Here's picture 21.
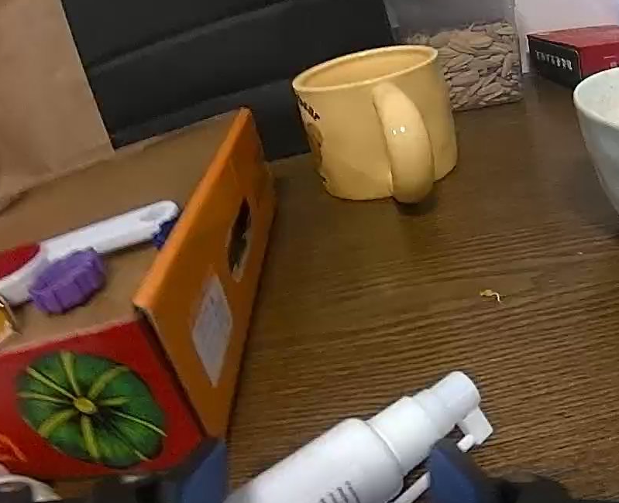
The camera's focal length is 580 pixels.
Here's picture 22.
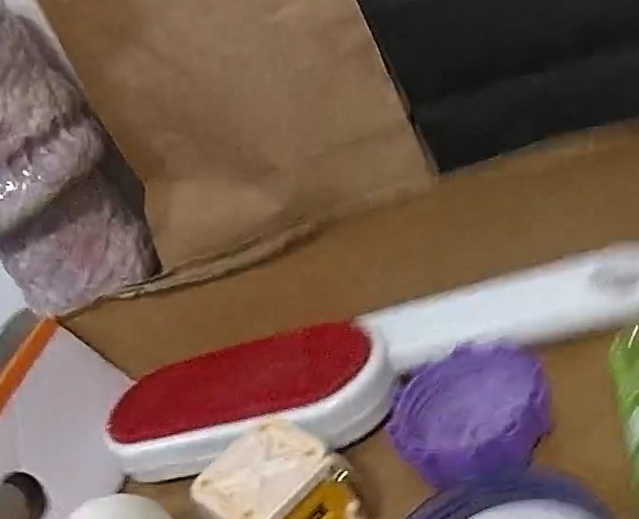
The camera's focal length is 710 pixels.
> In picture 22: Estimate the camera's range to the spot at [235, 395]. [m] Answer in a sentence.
The spot at [235, 395] appears at a camera distance of 0.266 m.
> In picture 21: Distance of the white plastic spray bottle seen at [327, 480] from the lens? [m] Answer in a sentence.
The photo places the white plastic spray bottle seen at [327, 480] at a depth of 0.150 m.
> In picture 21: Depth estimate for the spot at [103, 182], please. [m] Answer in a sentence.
The distance between the camera and the spot at [103, 182] comes out to 0.382 m.
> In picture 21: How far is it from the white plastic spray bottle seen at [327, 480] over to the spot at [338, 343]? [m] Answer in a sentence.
Measured point to point, the white plastic spray bottle seen at [327, 480] and the spot at [338, 343] are 0.096 m apart.
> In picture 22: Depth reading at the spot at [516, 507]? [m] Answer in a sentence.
Relative to the camera, the spot at [516, 507] sits at a depth of 0.194 m.
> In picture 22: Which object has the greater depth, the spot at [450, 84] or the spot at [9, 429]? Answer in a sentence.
Of the spot at [450, 84] and the spot at [9, 429], the more distant from the viewpoint is the spot at [450, 84].
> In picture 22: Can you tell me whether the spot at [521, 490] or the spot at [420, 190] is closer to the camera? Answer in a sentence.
Looking at the spot at [521, 490] and the spot at [420, 190], what sits nearer the lens is the spot at [521, 490].
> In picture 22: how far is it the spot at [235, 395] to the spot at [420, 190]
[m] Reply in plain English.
Straight-line distance, the spot at [235, 395] to the spot at [420, 190]: 0.103 m.
